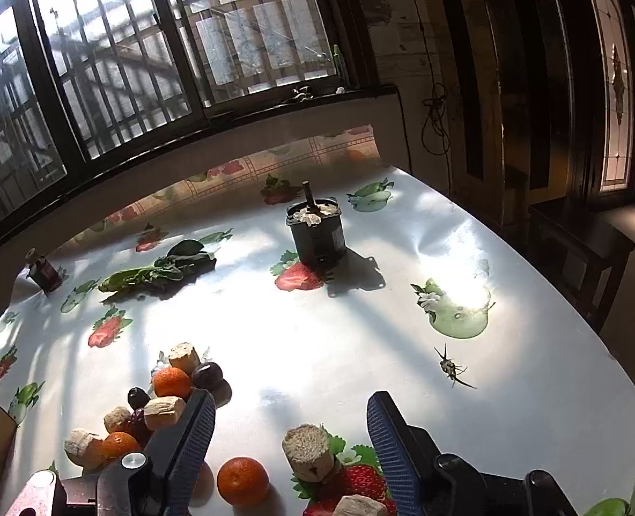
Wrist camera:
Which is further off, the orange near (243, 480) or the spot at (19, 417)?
the spot at (19, 417)

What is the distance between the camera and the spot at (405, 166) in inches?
53.2 inches

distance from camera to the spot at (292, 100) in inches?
46.6 inches

